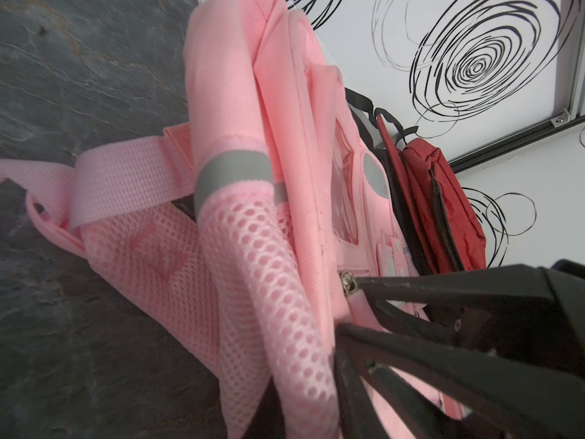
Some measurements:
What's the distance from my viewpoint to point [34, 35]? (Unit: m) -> 0.141 m.
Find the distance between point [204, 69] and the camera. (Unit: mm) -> 87 mm.
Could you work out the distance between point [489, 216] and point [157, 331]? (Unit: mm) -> 887 mm.
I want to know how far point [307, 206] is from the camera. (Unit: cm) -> 8.9 cm.
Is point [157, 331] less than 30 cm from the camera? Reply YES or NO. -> YES.
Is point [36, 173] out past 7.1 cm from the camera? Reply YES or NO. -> YES.
